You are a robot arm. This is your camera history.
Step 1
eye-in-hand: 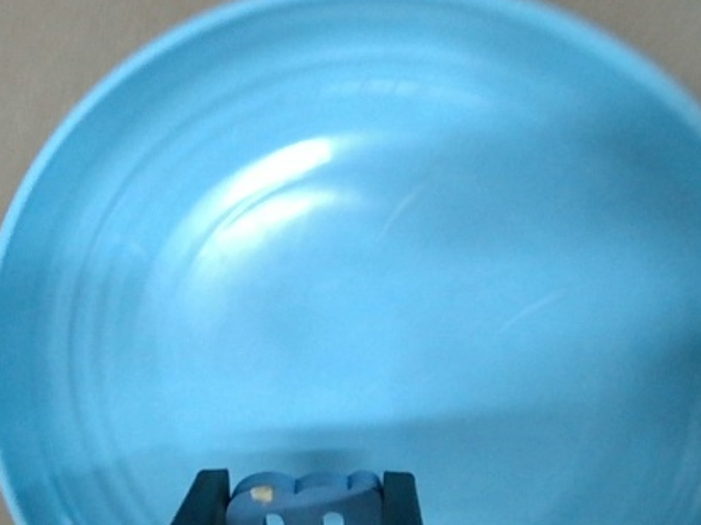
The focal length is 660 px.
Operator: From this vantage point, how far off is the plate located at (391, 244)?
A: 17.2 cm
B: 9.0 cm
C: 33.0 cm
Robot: A: 17.2 cm
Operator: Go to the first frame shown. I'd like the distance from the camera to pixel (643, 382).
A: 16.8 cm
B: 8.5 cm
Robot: A: 16.8 cm
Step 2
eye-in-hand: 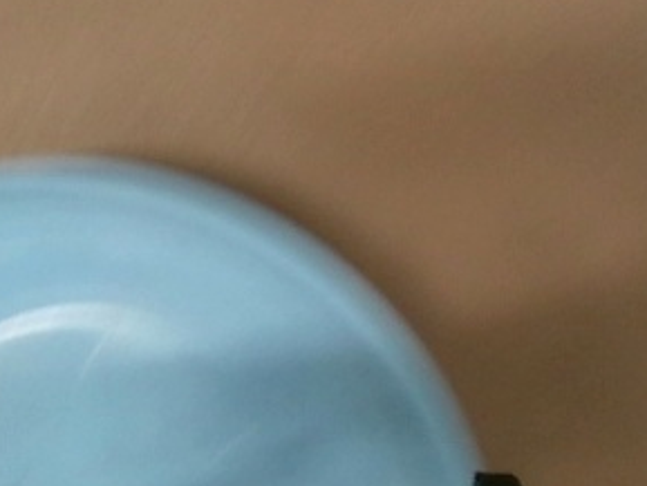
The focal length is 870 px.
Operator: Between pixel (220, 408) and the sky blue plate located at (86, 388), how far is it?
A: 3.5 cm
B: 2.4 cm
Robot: A: 3.5 cm
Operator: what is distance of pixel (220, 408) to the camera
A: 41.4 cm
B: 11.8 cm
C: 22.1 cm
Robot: C: 22.1 cm
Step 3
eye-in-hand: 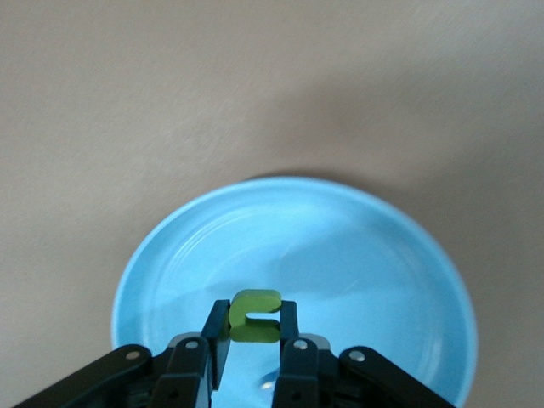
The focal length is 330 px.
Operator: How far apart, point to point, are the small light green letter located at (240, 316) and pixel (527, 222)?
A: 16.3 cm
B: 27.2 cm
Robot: A: 16.3 cm
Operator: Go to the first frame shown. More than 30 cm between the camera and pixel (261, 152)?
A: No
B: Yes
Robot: A: No
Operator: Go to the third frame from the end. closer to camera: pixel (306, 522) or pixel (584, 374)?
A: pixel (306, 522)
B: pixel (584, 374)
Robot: A: pixel (306, 522)
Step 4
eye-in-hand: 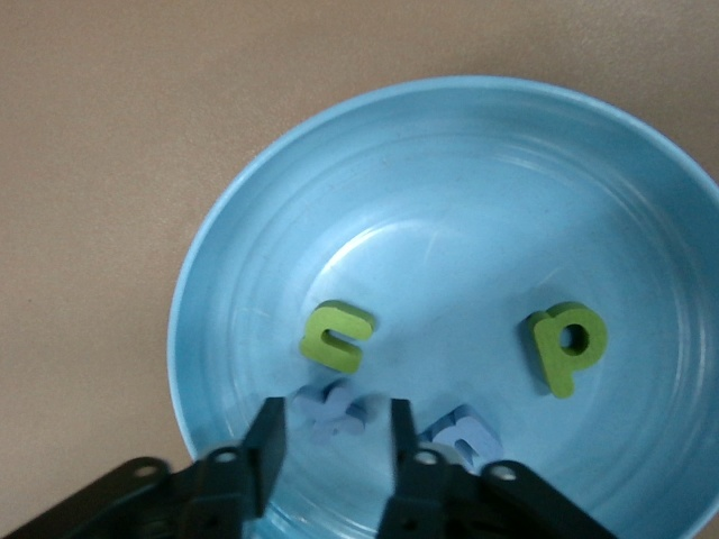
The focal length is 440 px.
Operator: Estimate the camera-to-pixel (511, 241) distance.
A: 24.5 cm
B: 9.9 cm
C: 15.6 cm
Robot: C: 15.6 cm
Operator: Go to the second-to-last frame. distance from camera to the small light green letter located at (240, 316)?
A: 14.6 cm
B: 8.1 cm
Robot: A: 14.6 cm
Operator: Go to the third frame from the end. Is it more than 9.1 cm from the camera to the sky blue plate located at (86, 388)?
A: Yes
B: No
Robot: A: Yes
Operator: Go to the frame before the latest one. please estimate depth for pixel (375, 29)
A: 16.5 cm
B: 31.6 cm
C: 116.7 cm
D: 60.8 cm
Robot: A: 16.5 cm
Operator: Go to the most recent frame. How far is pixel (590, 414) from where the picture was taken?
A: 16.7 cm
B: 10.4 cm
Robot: A: 16.7 cm
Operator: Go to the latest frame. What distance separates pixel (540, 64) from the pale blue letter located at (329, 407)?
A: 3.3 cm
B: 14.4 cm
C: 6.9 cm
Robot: B: 14.4 cm
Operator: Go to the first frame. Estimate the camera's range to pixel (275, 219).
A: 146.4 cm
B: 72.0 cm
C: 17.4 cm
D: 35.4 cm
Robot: C: 17.4 cm
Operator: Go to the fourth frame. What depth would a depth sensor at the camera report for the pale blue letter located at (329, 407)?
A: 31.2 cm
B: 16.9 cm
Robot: B: 16.9 cm
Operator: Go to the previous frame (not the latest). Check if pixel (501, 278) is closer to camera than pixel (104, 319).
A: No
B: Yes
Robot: B: Yes
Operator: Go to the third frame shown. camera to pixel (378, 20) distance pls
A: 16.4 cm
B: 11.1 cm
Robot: A: 16.4 cm
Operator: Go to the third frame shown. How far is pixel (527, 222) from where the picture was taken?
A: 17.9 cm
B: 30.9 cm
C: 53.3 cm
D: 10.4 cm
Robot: A: 17.9 cm
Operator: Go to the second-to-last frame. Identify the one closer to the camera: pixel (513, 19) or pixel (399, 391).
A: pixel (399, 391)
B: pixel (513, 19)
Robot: A: pixel (399, 391)
